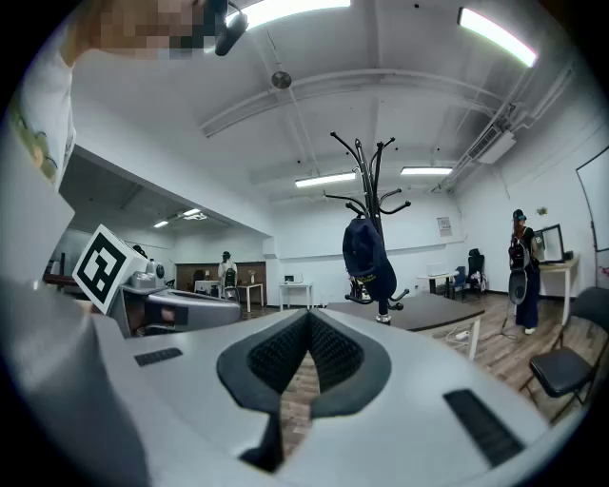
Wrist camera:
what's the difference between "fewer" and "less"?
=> "Fewer" goes with things you can count, while "less" goes with amounts you can't count individually.
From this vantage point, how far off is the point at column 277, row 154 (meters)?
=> 2.66 metres.
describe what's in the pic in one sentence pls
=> A wide-angle wrist view of a white room shows a gripper in front, a coat rack on a dark-topped table, a black chair at right and a few people around the room.
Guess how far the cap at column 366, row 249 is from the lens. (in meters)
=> 0.40 metres.
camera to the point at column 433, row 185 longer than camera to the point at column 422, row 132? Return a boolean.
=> True
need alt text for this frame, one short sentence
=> Fisheye view past gripper jaws toward a dark coat rack with a navy item hanging on it.
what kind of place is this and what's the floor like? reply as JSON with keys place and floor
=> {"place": "large indoor room with white walls, like a lab or workshop", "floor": "brown wood-look planks"}
